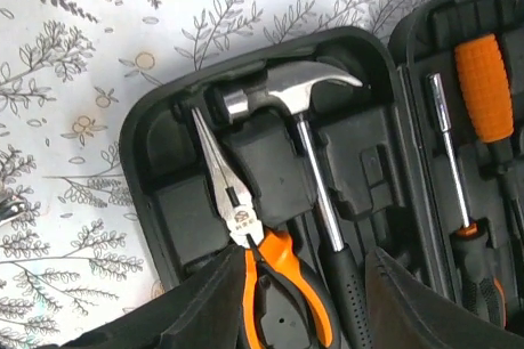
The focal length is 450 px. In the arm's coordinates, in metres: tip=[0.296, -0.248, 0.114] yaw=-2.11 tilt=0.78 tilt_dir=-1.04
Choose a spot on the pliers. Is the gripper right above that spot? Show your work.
Pliers: at (272, 248)
Spot straight below the gripper: (237, 206)
Offset right in the image ≈ 0.016 m
Offset up in the image ≈ -0.023 m
Image right, in the arm's axes = (cos(yaw), sin(yaw)) = (cos(-2.11), sin(-2.11)) = (-0.513, -0.858)
Image up, in the arm's axes = (-sin(yaw), cos(yaw)) = (0.858, -0.513)
Move = offset right × image right + offset up × image up = 0.016 × (-0.513, -0.858) + (-0.023) × (0.858, -0.513) = (-0.028, -0.002) m
New position = tip + move = (0.296, -0.248) + (-0.028, -0.002) = (0.268, -0.250) m
Distance to move = √((-0.028)² + (-0.002)²) = 0.028 m
Lined up (within 0.02 m)? 0.028 ≥ 0.02, so no
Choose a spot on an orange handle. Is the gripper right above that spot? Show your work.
Orange handle: at (480, 65)
Spot straight below the gripper: (237, 206)
Offset right in the image ≈ 0.143 m
Offset up in the image ≈ 0.072 m
Image right, in the arm's axes = (cos(yaw), sin(yaw)) = (cos(-2.11), sin(-2.11)) = (-0.513, -0.858)
Image up, in the arm's axes = (-sin(yaw), cos(yaw)) = (0.858, -0.513)
Move = offset right × image right + offset up × image up = 0.143 × (-0.513, -0.858) + 0.072 × (0.858, -0.513) = (-0.012, -0.160) m
New position = tip + move = (0.296, -0.248) + (-0.012, -0.160) = (0.284, -0.408) m
Distance to move = √((-0.012)² + (-0.160)²) = 0.160 m
Lined up (within 0.02 m)? 0.160 ≥ 0.02, so no
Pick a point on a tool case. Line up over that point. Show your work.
Tool case: at (381, 154)
Spot straight below the gripper: (237, 206)
Offset right in the image ≈ 0.081 m
Offset up in the image ≈ 0.023 m
Image right, in the arm's axes = (cos(yaw), sin(yaw)) = (cos(-2.11), sin(-2.11)) = (-0.513, -0.858)
Image up, in the arm's axes = (-sin(yaw), cos(yaw)) = (0.858, -0.513)
Move = offset right × image right + offset up × image up = 0.081 × (-0.513, -0.858) + 0.023 × (0.858, -0.513) = (-0.022, -0.081) m
New position = tip + move = (0.296, -0.248) + (-0.022, -0.081) = (0.274, -0.329) m
Distance to move = √((-0.022)² + (-0.081)²) = 0.084 m
Lined up before moving (within 0.02 m)? 0.084 ≥ 0.02, so no
